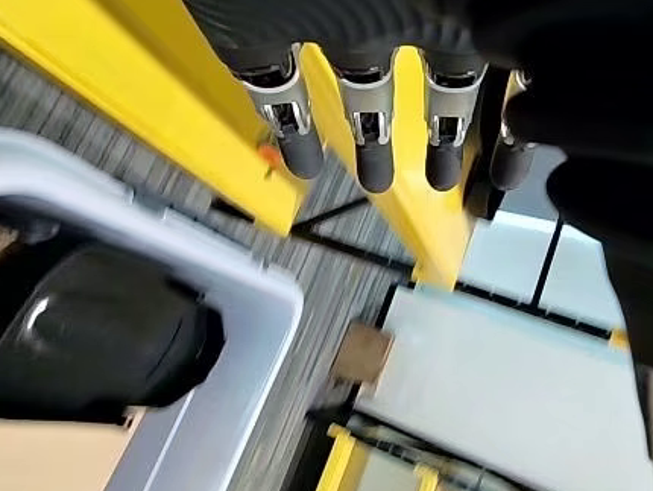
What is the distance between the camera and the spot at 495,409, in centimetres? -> approximately 137.1 cm
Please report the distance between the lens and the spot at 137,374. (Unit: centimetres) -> approximately 41.1 cm
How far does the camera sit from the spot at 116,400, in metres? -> approximately 0.406 m
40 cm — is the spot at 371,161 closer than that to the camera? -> yes
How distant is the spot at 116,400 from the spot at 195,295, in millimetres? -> approximately 101 mm
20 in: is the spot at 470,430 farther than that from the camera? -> yes
